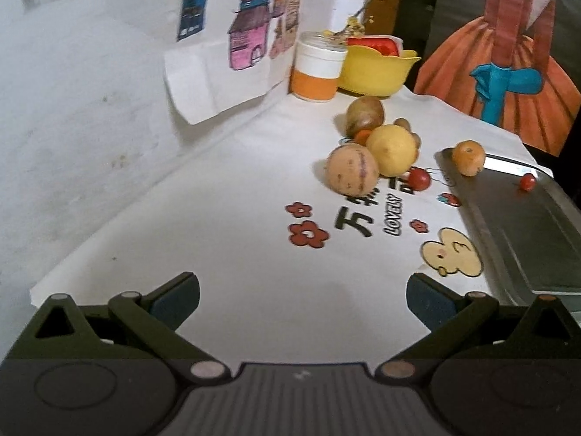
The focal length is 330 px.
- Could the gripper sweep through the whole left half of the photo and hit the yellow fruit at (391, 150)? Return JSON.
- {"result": "no"}
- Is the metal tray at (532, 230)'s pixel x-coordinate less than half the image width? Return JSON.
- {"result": "no"}
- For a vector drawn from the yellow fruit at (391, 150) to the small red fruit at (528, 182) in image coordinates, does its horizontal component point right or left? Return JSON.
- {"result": "right"}
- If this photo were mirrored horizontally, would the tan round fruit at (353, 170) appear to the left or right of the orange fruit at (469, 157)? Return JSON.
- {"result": "right"}
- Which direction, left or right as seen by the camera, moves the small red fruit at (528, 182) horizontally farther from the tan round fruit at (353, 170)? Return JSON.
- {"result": "right"}
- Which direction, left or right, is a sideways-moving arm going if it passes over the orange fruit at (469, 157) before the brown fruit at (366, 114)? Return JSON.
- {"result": "left"}
